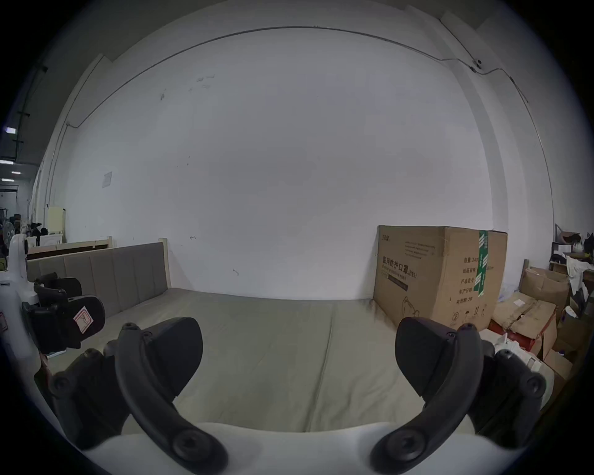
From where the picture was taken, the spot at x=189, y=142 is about 1.067 m away.
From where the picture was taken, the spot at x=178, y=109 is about 1.046 m away.
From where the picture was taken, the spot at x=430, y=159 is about 0.976 m away.
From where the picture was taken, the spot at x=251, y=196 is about 1.079 m away.
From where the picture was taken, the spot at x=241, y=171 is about 1.070 m away.
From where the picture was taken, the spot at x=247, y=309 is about 0.923 m away.
